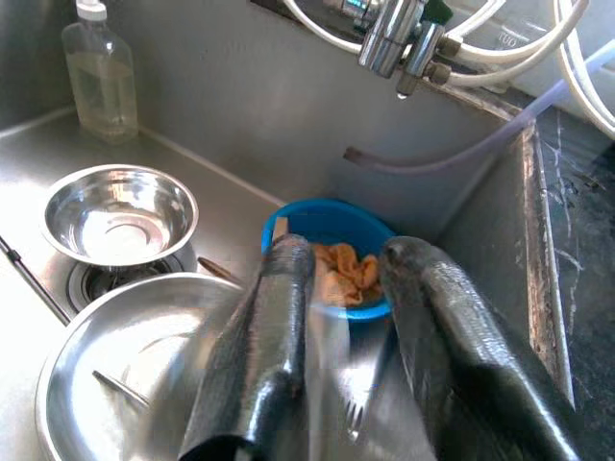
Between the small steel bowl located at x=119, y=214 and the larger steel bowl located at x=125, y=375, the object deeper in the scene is the small steel bowl.
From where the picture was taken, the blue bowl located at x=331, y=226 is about 0.456 meters away.
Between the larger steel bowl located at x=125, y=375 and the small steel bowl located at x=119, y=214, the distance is 0.186 meters.
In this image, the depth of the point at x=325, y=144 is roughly 0.438 meters.
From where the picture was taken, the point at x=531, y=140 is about 0.296 meters away.
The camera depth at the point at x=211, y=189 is 0.505 meters.
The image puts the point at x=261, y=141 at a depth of 0.476 meters.
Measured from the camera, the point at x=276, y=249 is 0.091 meters away.
